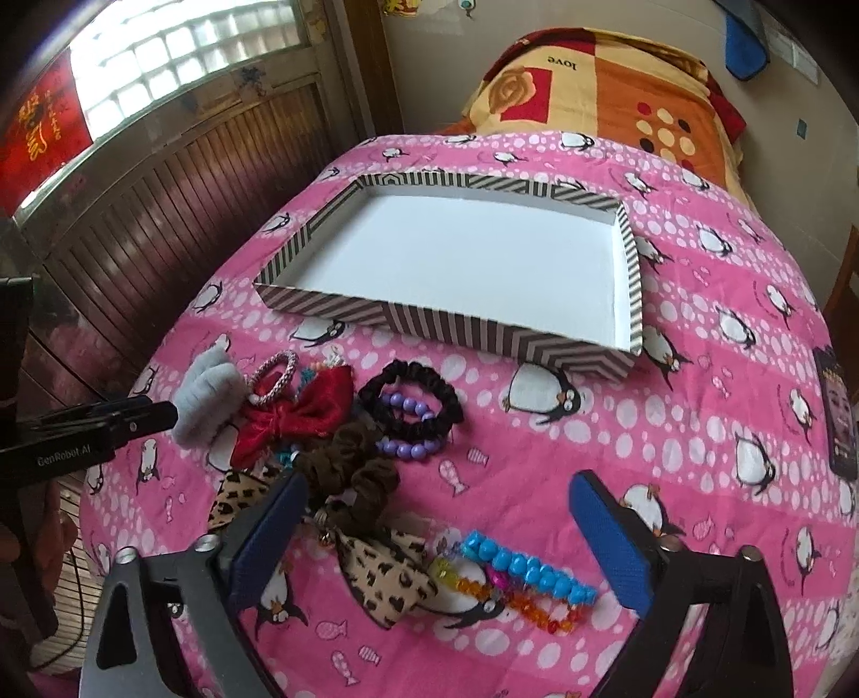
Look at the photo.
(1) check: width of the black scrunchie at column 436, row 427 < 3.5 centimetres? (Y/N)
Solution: N
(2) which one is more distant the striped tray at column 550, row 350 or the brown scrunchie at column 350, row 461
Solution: the striped tray
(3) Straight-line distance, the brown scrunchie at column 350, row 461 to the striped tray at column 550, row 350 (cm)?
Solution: 14.3 centimetres
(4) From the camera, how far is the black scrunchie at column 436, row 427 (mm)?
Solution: 196 millimetres
